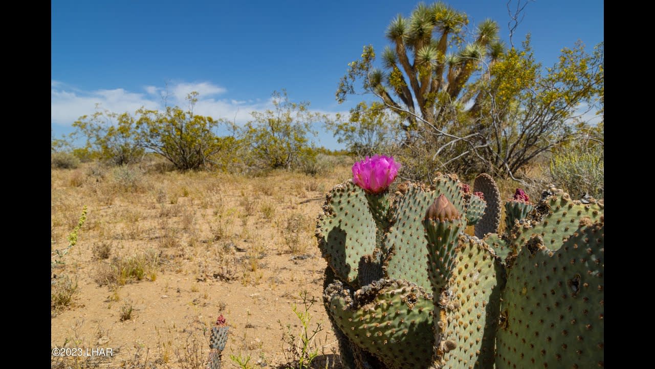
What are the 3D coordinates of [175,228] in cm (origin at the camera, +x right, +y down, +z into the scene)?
(-265, 76, 561)

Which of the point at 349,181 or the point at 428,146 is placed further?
the point at 428,146

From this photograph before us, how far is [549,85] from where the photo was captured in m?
6.57

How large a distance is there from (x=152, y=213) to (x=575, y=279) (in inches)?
295

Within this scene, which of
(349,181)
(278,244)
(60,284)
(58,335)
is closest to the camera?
(349,181)

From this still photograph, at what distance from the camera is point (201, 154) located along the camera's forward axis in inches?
575

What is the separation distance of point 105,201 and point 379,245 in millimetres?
8155

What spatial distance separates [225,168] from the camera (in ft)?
45.9

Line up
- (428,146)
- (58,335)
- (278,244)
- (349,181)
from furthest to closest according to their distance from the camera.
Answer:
(428,146) > (278,244) > (58,335) > (349,181)

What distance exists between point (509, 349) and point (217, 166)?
47.7ft

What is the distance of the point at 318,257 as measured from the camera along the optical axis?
478 centimetres

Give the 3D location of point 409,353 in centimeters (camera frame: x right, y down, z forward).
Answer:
(34, 69, 132)

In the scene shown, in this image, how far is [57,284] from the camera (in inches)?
137

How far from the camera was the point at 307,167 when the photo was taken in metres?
13.7

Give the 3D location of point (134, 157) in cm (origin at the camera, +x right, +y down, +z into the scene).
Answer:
(-929, -132, 1551)

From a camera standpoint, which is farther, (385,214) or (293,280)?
(293,280)

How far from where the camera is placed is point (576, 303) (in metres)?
0.93

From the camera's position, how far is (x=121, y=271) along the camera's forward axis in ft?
13.1

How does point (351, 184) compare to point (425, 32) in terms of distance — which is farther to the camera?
point (425, 32)

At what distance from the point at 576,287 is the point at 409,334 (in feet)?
2.00

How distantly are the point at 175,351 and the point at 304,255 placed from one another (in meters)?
2.39

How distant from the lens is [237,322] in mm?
3047

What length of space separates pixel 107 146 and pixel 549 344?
1815 cm
